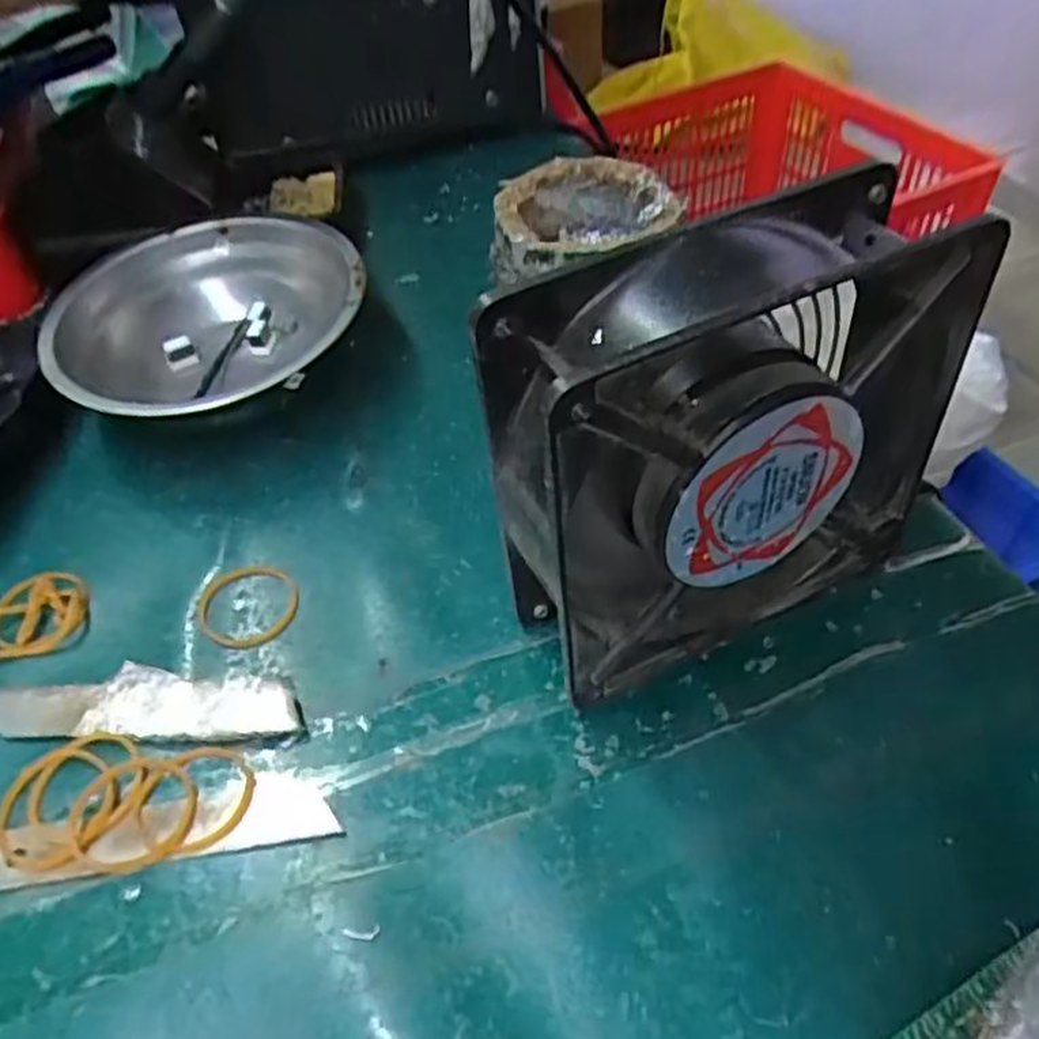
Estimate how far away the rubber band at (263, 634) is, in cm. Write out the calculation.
Edge pixels: (196, 606), (299, 606)
True span ≈ 3.5 cm
Span in pixels = 299 - 196 = 103 px
Focal length ≈ 820 px
Depth = focal length * true span / span in pixels = 820 * 3.5 / 103 = 27.9 cm
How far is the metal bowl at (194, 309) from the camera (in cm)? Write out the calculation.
Edge pixels: (42, 372), (364, 265)
True span ≈ 14.3 cm
Span in pixels = sqrt((364 - 42)^2 + (372 - 265)^2) = 339 px
Depth = focal length * true span / span in pixels = 820 * 14.3 / 339 = 34.6 cm
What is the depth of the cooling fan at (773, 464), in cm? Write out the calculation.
Edge pixels: (486, 421), (1010, 234)
True span ≈ 15.1 cm
Span in pixels = sqrt((1010 - 486)^2 + (421 - 234)^2) = 556 px
Depth = focal length * true span / span in pixels = 820 * 15.1 / 556 = 22.3 cm
